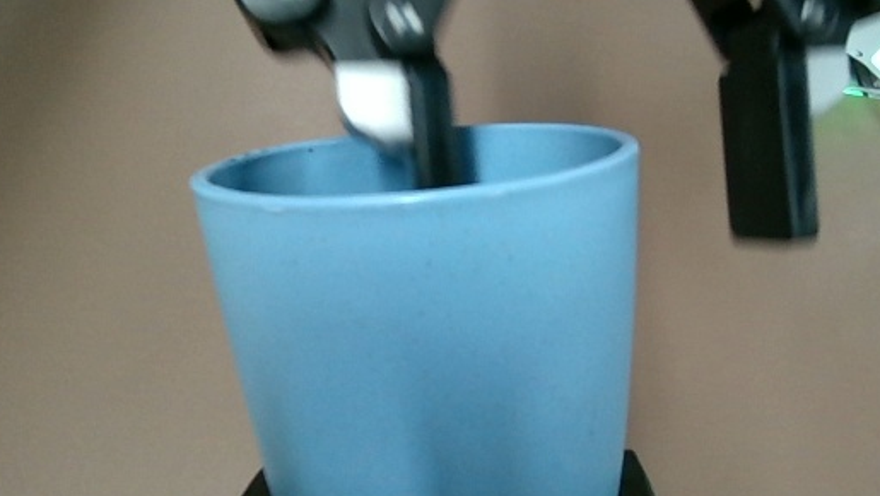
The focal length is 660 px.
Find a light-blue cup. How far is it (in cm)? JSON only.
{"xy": [431, 341], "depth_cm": 8.8}
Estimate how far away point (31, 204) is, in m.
0.533
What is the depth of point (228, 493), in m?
0.455
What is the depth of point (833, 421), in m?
0.575
